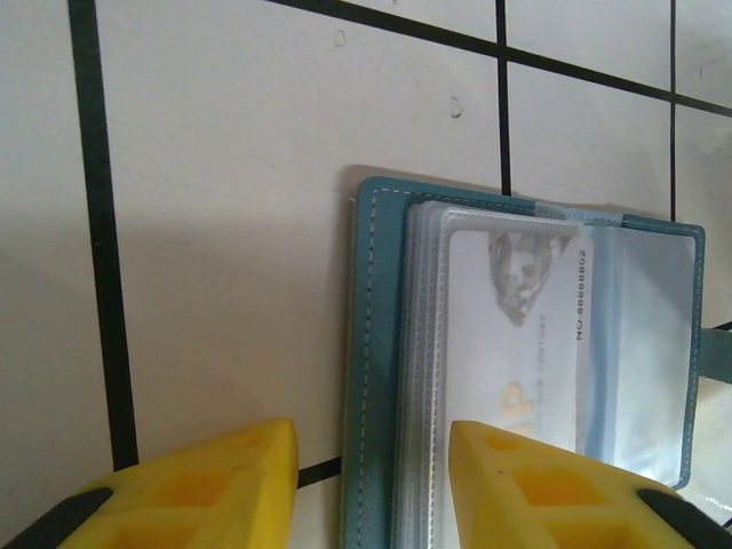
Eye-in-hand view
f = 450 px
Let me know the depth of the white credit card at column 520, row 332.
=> 11.4 cm.
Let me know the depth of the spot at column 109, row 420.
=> 7.6 cm.
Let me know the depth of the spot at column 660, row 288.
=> 15.9 cm.
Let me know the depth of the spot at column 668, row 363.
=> 16.4 cm.
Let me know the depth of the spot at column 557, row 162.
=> 13.9 cm.
